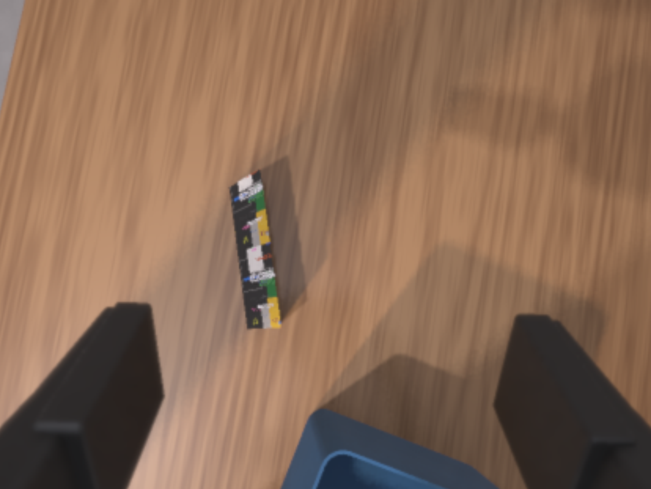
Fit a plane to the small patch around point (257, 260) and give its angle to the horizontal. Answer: Around 61 degrees
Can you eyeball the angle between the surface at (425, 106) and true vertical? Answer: Around 90 degrees
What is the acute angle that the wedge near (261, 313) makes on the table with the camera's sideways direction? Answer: Around 82 degrees
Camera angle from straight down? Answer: Around 9 degrees
